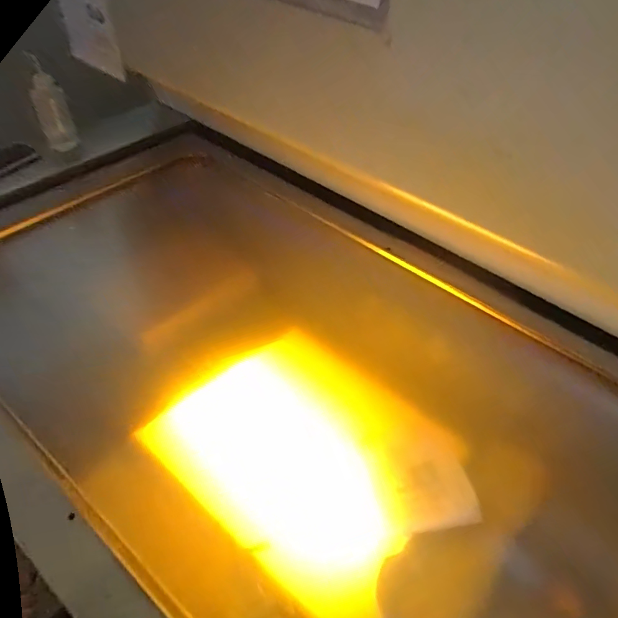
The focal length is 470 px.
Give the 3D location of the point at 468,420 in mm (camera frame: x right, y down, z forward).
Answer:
(366, 256, 1072)

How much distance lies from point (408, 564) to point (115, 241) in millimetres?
1049

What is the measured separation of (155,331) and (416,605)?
96.0 cm

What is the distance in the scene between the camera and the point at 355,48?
2.280 ft

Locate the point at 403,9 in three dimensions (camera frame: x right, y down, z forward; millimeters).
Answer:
(122, -387, 604)

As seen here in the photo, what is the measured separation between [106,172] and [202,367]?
1.916 ft

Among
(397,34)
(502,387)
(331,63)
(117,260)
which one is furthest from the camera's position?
(117,260)

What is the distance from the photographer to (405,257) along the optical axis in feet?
3.423

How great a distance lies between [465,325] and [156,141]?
91.5 cm

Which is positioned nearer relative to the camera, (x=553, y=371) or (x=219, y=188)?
(x=553, y=371)

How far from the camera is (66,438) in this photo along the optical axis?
3.887ft

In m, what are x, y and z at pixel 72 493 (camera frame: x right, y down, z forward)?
(-0.329, 0.257, 0.651)

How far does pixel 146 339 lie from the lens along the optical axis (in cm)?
137.4

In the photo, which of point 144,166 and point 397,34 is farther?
point 144,166

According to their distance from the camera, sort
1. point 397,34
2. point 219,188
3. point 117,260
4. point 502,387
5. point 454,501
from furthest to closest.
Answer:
point 117,260 > point 219,188 > point 502,387 > point 454,501 > point 397,34

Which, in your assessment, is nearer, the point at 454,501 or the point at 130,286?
the point at 454,501

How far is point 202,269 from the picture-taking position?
1.341m

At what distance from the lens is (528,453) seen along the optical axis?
3.259 ft

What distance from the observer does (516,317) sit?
3.254 feet

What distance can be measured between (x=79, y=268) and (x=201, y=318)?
1.191 feet

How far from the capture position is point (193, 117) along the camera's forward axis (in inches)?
51.43

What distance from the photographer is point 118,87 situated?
1195 mm

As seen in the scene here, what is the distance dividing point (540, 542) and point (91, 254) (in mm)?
1285
